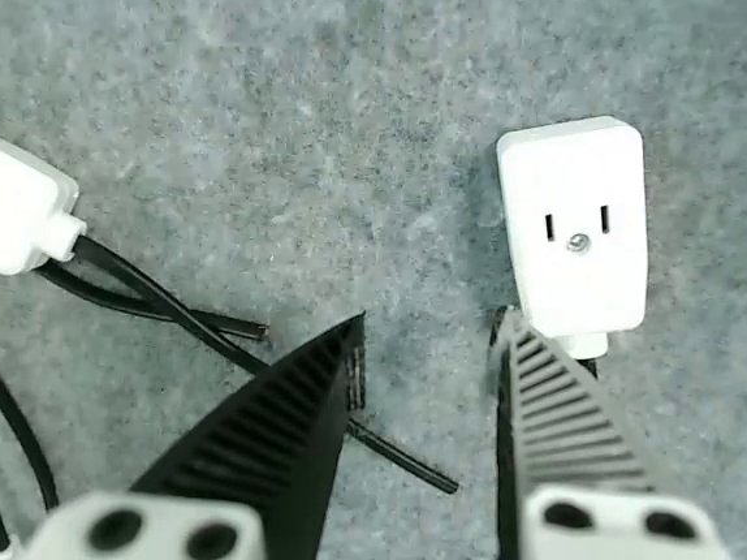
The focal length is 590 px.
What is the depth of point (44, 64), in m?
0.15
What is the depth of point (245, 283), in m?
0.16
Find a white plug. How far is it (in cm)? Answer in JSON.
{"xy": [573, 175], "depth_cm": 12.6}
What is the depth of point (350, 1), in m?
0.14
